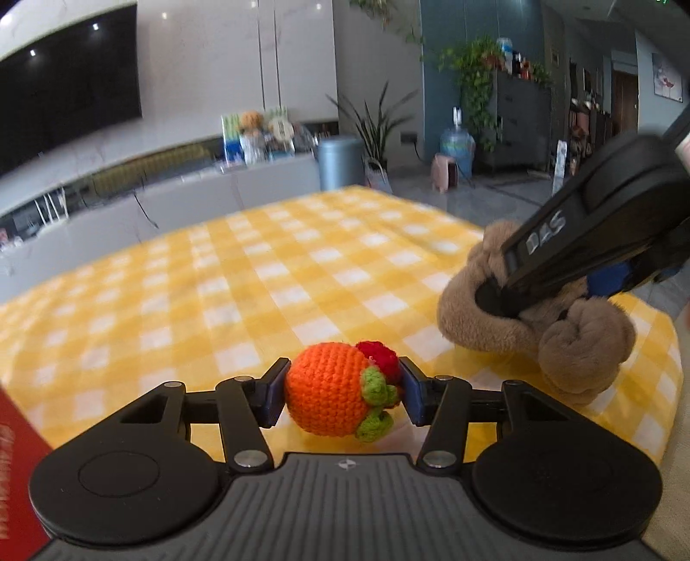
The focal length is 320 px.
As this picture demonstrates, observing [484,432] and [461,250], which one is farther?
[461,250]

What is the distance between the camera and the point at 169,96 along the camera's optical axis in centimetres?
124.2

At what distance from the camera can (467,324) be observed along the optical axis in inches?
6.48

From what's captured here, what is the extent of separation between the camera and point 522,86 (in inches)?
83.87

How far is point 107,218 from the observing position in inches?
45.05

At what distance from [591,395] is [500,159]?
2.757m

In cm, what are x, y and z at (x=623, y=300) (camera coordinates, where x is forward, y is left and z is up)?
(23.6, -27.8, -1.1)

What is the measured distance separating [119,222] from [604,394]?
1.632 m

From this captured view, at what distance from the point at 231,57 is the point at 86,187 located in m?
1.015

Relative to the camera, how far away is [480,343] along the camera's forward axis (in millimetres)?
161

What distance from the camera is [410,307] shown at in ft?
0.827

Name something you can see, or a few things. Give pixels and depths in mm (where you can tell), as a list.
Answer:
- dog (561, 328): 153 mm
- orange crocheted toy (331, 399): 114 mm
- yellow checked cloth (267, 275): 306 mm
- red box (18, 466)

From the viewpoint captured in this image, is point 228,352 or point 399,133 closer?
point 228,352

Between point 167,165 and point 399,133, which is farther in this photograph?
point 399,133

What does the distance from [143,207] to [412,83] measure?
6.288 ft

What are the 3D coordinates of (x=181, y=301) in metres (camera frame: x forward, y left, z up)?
(0.272, 0.153, -0.011)

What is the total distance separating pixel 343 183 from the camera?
1.544 meters

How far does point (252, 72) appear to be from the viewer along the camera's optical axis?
1.413 m
